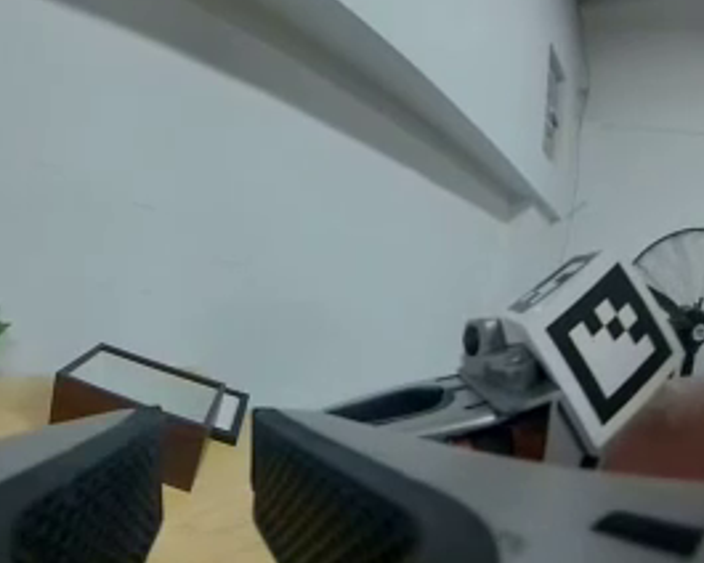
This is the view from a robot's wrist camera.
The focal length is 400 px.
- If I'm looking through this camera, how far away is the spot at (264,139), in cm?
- 76.9 centimetres
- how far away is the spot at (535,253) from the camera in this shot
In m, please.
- 2.763 metres
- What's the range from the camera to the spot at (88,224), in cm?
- 52.9 centimetres
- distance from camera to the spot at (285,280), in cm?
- 93.2 centimetres
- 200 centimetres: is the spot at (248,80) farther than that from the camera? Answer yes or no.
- No
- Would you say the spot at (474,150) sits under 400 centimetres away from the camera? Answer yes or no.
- Yes
